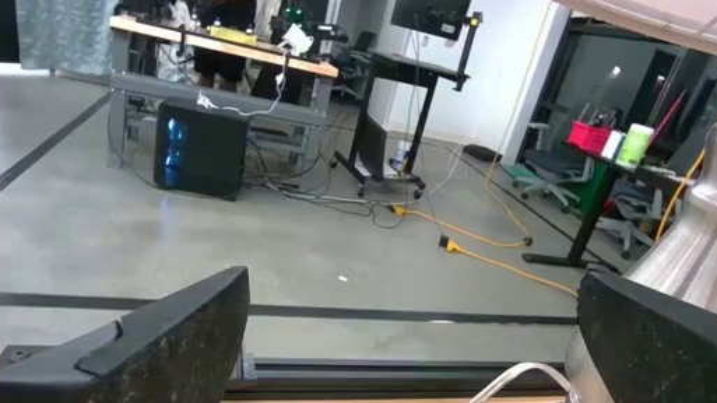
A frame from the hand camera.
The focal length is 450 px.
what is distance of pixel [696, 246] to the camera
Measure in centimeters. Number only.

20.3

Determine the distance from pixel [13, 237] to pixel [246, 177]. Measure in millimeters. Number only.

1353

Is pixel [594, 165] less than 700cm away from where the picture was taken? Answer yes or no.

yes

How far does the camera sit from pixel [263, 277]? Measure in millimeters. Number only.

1918

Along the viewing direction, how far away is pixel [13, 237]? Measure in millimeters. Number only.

1801

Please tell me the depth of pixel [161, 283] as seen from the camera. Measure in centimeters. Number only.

173.2

